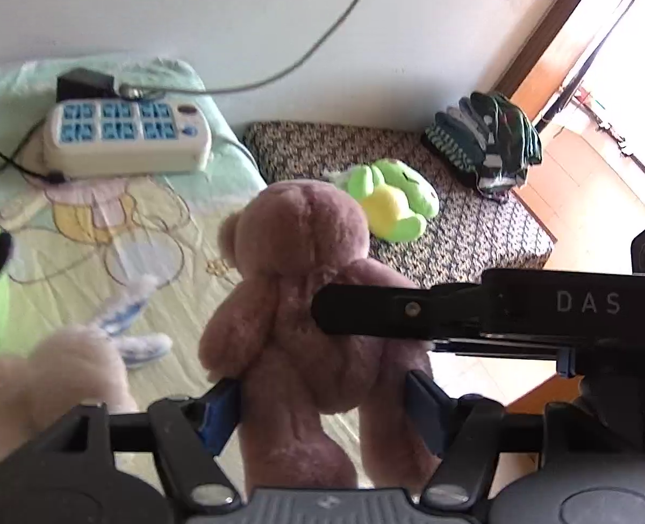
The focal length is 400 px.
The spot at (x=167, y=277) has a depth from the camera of 29 cm.
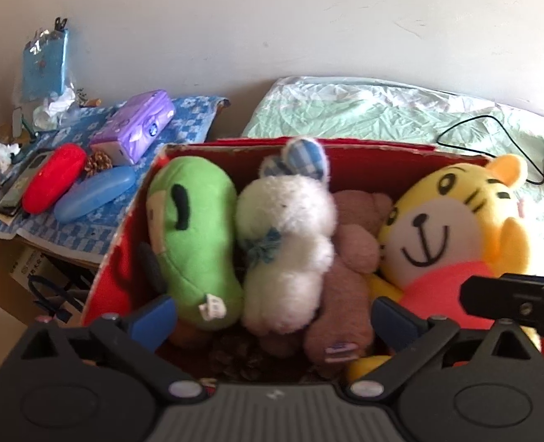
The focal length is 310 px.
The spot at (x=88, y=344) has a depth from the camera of 8 cm.
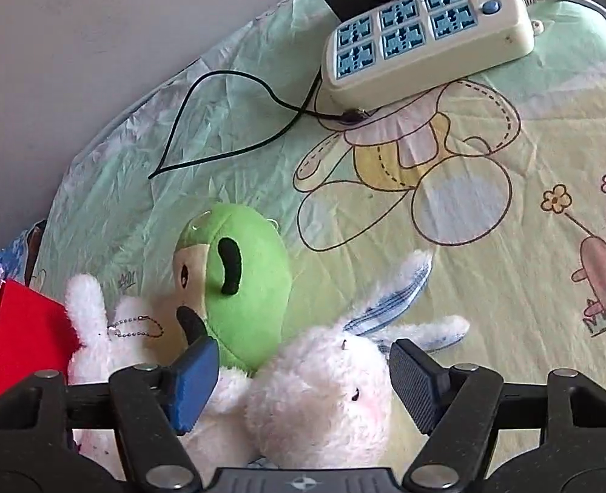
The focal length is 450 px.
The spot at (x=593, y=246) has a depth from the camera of 20 cm.
